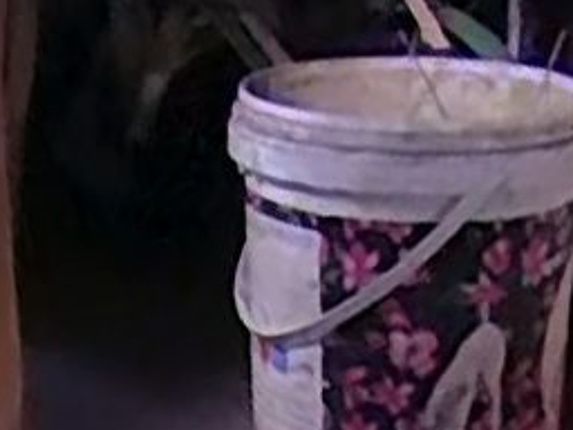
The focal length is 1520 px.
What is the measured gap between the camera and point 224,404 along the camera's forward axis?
1.79 meters

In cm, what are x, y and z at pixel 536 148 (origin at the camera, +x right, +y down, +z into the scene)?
(19.8, -5.3, 121.1)

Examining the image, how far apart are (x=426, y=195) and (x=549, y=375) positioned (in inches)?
8.43

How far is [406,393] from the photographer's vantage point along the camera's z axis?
1.26 metres

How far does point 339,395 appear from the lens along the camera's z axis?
1275mm

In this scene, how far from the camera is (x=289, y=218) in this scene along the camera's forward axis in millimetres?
1237

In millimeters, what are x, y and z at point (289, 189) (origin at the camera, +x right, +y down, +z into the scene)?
(3, -21, 1231)

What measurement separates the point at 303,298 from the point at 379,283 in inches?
2.96

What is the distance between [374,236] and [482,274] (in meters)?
0.09

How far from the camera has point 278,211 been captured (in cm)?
125.1

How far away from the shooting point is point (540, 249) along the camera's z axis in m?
1.25

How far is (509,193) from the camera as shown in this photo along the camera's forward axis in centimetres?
120.9

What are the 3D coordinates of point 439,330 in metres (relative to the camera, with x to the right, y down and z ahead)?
(0.124, 0.093, 1.241)

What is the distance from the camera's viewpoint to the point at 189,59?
1878 mm

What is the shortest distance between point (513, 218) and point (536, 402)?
0.567 feet

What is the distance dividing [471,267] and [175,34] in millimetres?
766

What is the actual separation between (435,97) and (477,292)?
0.31 metres

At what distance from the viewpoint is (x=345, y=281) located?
48.68 inches
